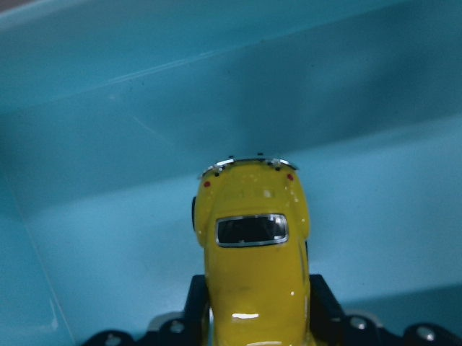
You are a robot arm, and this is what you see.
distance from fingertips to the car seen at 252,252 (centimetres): 4.5
